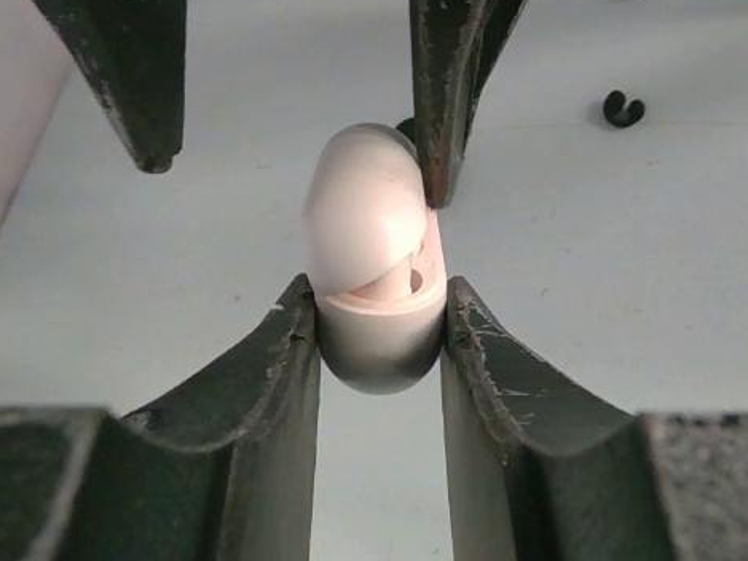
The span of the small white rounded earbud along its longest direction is 5.4cm.
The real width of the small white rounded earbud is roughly 2.5cm.
